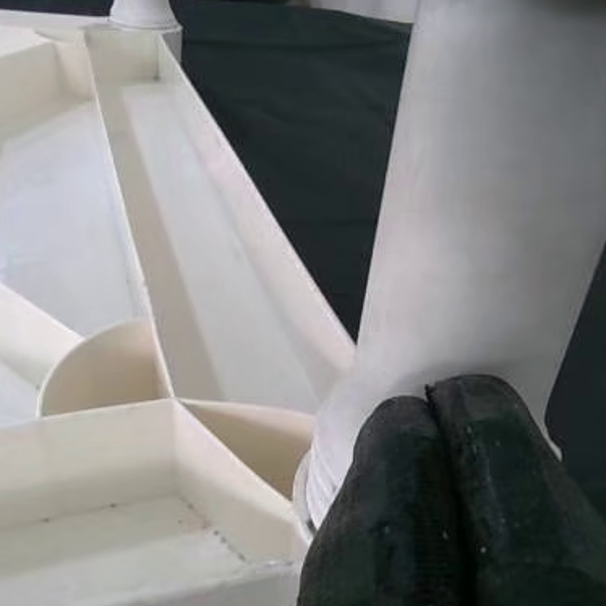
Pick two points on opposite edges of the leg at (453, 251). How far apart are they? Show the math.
Real size ≈ 3.2 cm
Endpoints: (376, 233), (589, 284)
Apparent size = sqrt((589 - 376)^2 + (284 - 233)^2) = 219 px
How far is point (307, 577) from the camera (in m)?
0.07
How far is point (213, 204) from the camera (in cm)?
28.0
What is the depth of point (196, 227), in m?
0.26
